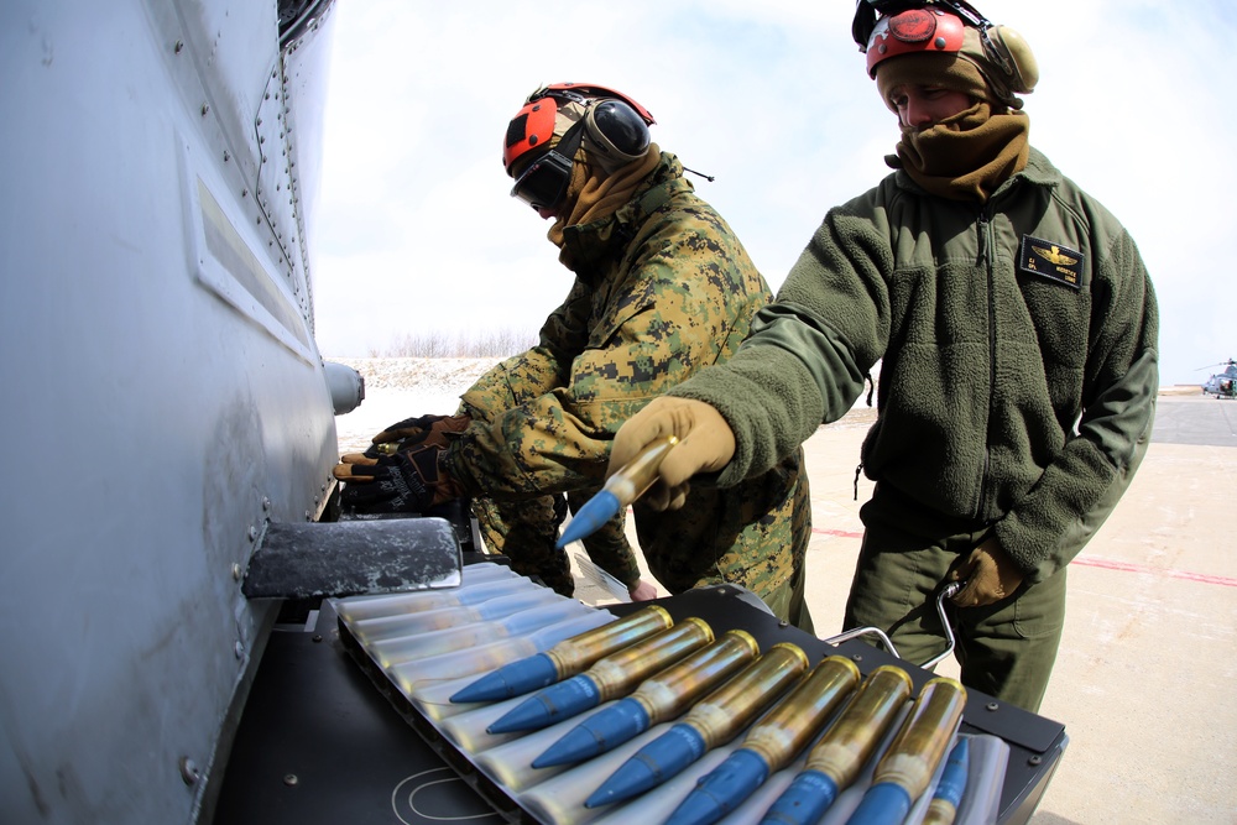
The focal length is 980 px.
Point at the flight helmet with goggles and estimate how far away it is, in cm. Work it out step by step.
Pixel: (572, 130)
Edges: (506, 168), (640, 105)
Size in the image = √((640 - 506)² + (168 - 105)²) = 148 px
Physical size ≈ 27.4 cm
Depth = focal length × physical size / size in the image = 980 × 27.4 / 148 = 181.4 cm
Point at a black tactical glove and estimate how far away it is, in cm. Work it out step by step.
Pixel: (396, 481)
Edges: (332, 474), (454, 480)
Size in the image = √((454 - 332)² + (480 - 474)²) = 122 px
Physical size ≈ 20.2 cm
Depth = focal length × physical size / size in the image = 980 × 20.2 / 122 = 162.3 cm
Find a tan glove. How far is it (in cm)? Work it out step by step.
Pixel: (685, 455)
Edges: (606, 471), (729, 426)
Size in the image = √((729 - 606)² + (471 - 426)²) = 131 px
Physical size ≈ 12.6 cm
Depth = focal length × physical size / size in the image = 980 × 12.6 / 131 = 94.3 cm
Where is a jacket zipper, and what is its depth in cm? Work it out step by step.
Pixel: (991, 296)
Edges: (979, 518), (988, 202)
Size in the image = √((988 - 979)² + (518 - 202)²) = 316 px
Physical size ≈ 44.2 cm
Depth = focal length × physical size / size in the image = 980 × 44.2 / 316 = 137.1 cm
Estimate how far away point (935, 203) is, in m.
1.40
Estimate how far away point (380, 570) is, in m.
0.90
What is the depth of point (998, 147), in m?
1.36
